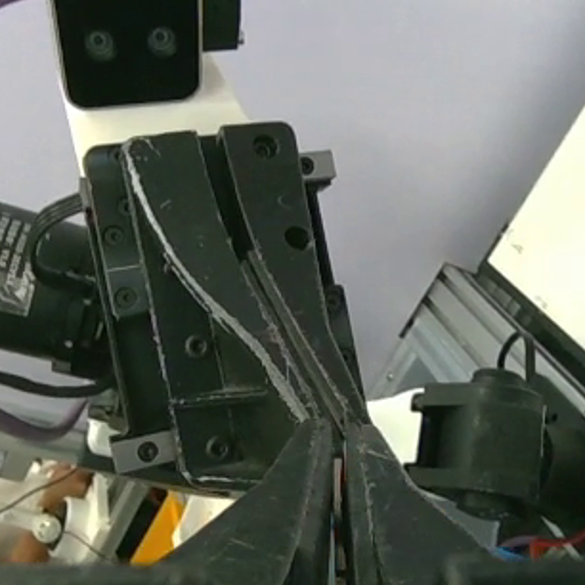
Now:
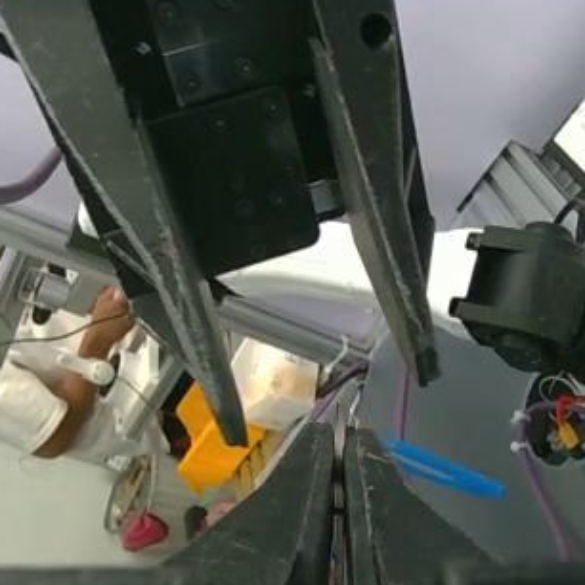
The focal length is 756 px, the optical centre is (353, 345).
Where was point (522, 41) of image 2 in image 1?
[444, 169]
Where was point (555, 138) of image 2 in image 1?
[488, 259]
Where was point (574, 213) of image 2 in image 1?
[519, 342]
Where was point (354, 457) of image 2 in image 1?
on the gripper
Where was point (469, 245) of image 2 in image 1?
[413, 407]
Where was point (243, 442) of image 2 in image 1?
moved
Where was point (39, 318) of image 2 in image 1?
out of view
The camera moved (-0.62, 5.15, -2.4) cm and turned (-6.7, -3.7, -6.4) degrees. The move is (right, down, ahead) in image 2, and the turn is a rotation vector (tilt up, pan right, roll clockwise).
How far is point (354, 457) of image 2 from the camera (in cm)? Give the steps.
Same point in image 1: it moves with the camera, so can't triangulate
Depth ~ 12.0 cm
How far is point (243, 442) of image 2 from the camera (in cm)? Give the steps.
Same point in image 1: it moved, so can't triangulate
Depth ~ 16.3 cm
